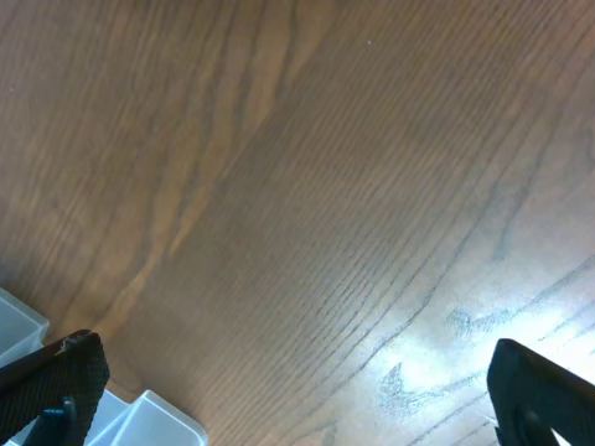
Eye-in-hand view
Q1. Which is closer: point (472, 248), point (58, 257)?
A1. point (472, 248)

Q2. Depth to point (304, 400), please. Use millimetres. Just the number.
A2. 314

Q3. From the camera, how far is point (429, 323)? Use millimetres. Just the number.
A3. 281

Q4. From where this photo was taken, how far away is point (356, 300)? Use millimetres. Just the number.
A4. 287

